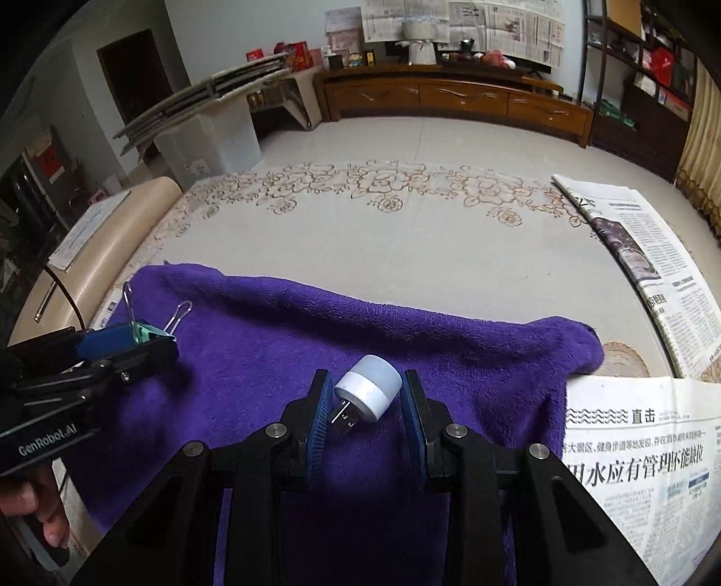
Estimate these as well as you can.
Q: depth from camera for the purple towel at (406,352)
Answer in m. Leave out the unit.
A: 0.140
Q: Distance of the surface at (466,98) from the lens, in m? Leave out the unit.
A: 1.229
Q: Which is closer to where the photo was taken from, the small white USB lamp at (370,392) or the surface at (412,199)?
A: small white USB lamp at (370,392)
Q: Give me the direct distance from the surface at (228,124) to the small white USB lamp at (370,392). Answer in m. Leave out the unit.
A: 1.428
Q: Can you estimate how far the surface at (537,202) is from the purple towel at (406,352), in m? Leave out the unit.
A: 0.216
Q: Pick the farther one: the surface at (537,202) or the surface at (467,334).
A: surface at (537,202)
